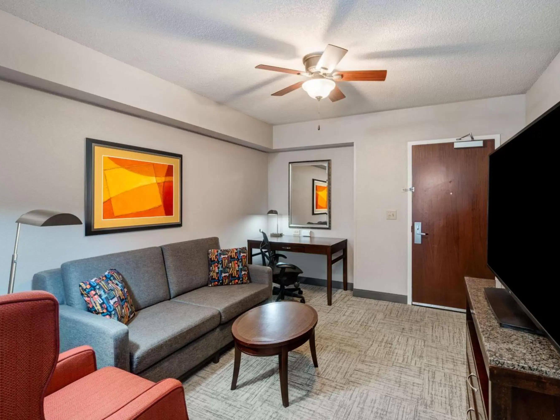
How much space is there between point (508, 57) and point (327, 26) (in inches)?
62.6

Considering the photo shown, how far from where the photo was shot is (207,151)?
3529 mm

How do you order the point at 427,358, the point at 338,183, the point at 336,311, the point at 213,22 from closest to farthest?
the point at 213,22, the point at 427,358, the point at 336,311, the point at 338,183

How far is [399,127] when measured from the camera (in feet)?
11.5

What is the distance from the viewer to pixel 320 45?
207 centimetres

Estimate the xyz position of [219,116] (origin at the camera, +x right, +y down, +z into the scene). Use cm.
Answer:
(-72, -112, 338)

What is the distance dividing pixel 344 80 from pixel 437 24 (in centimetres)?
67

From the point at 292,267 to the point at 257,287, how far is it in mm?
793

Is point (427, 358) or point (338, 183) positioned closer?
point (427, 358)

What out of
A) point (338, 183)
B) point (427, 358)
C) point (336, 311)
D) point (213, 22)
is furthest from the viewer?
point (338, 183)

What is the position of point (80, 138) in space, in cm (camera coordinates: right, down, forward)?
(-160, -58, 233)

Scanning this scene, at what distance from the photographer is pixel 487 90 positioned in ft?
9.33

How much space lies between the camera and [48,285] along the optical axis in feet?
6.61

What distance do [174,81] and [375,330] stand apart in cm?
320

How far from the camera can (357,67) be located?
2414 mm

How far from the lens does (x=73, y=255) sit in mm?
2298

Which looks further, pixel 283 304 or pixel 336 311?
pixel 336 311

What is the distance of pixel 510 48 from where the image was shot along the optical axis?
6.73 ft

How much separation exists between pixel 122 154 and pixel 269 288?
193 centimetres

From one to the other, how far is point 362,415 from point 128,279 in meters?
2.00

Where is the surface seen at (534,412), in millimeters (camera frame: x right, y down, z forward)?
(799, 634, 833)

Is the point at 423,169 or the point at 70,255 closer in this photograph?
the point at 70,255

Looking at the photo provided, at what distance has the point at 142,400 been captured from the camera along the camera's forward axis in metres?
1.15
